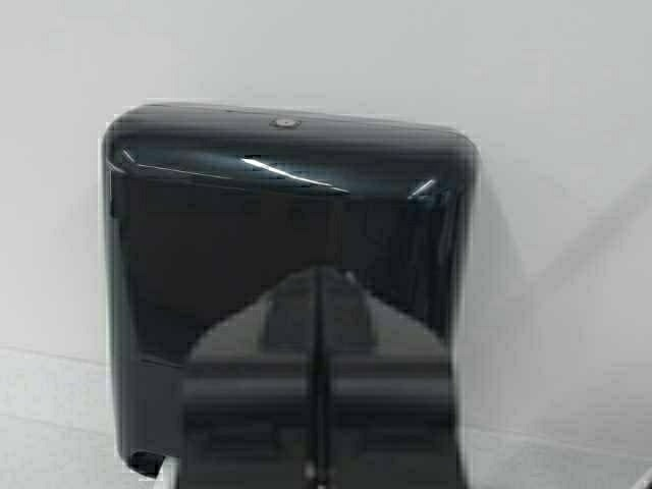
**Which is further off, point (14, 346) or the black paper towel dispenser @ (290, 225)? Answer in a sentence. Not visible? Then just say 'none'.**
Point (14, 346) lies farther out.

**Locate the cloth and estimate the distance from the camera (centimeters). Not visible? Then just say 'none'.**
none

